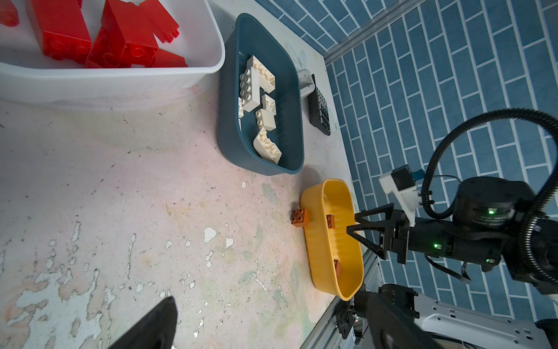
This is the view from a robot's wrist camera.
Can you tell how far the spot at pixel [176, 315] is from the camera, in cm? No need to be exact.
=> About 9 cm.
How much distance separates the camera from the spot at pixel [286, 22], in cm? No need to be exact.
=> About 59 cm from the camera.
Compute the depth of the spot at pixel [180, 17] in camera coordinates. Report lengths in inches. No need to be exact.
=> I'd estimate 11 in.
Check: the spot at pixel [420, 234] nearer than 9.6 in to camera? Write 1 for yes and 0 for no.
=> 0
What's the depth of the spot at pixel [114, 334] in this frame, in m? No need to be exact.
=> Roughly 0.19 m from the viewpoint.
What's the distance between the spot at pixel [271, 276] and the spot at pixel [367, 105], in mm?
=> That's roughly 717 mm.
